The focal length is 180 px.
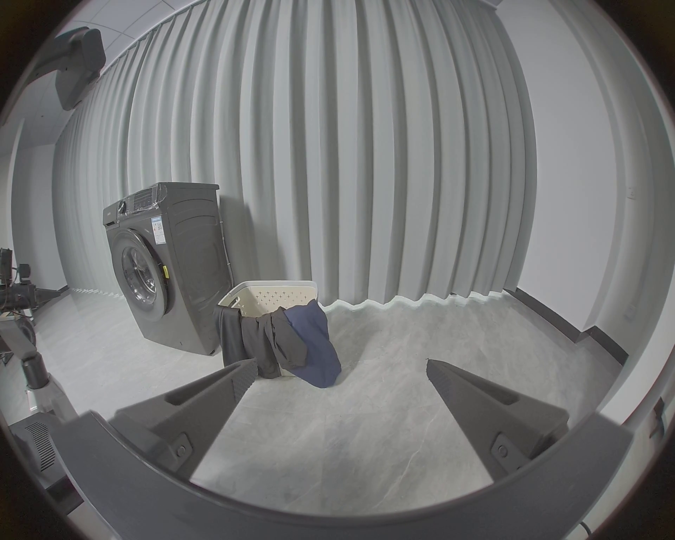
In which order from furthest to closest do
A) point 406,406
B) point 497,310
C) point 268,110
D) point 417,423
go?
point 497,310 → point 268,110 → point 406,406 → point 417,423

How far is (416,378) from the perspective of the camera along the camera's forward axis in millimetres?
678

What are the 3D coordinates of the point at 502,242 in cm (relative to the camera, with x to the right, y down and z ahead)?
(124.3, -21.0, 109.0)

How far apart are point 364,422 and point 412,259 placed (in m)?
0.960

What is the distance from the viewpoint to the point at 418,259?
113.4 centimetres

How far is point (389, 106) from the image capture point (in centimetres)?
80.2

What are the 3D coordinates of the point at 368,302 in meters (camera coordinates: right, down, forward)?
(0.218, 0.230, 1.283)

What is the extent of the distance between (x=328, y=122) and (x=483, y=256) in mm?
1377

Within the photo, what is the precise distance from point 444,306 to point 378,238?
69.1cm

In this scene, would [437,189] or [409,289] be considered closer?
[437,189]

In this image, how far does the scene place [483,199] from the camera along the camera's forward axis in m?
0.979

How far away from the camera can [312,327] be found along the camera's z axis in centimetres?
57.7

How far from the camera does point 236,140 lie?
0.907 metres

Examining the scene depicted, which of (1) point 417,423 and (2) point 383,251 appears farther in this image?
(2) point 383,251

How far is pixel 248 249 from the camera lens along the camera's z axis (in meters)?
1.161

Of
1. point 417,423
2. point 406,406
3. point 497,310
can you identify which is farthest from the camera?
point 497,310

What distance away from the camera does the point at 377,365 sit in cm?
76.4

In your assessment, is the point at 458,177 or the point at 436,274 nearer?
the point at 458,177

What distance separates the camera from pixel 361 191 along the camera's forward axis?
0.991 meters

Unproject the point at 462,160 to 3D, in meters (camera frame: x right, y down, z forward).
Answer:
(0.768, -0.672, 0.892)

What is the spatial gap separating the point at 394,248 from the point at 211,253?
3.445ft

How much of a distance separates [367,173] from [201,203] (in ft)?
2.938

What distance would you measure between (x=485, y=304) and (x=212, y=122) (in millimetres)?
2343
